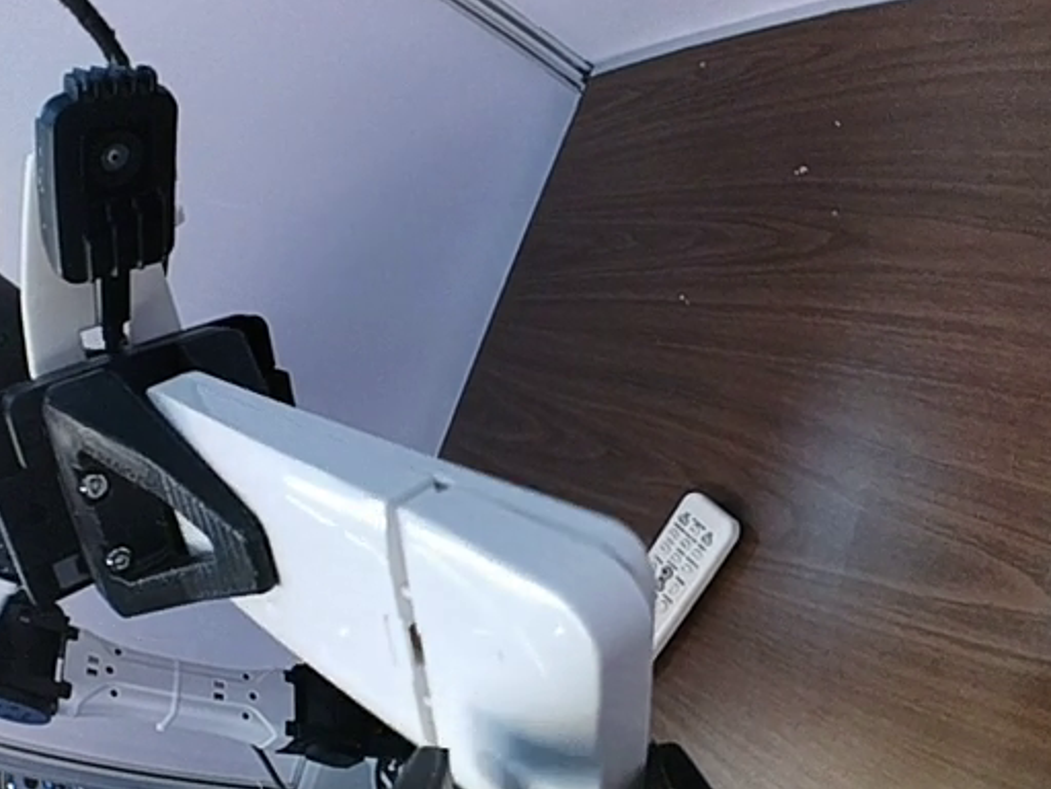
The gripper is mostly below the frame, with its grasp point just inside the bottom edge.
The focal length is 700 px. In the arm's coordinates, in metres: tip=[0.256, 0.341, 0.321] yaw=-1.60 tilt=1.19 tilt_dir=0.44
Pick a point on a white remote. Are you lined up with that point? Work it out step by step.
White remote: pixel (701, 533)
Spot straight below the gripper: (546, 779)
Gap right in the image: about -0.162 m, ignoring height (the point only appears right of the landing spot because of the viewpoint)
Gap up in the image: about 0.161 m
Image right, in the arm's axes = (cos(yaw), sin(yaw)) = (cos(-1.60), sin(-1.60)) = (-0.029, -1.000)
Image up, in the arm's axes = (-sin(yaw), cos(yaw)) = (1.000, -0.029)
Move = gap right * image right + gap up * image up = -0.162 * (-0.029, -1.000) + 0.161 * (1.000, -0.029) = (0.166, 0.157) m
Target = tip + move = (0.256, 0.341) + (0.166, 0.157) = (0.422, 0.498) m
Distance to move = sqrt(0.166^2 + 0.157^2) = 0.228 m
Lined up (within 0.02 m)? 0.228 >= 0.02, so no
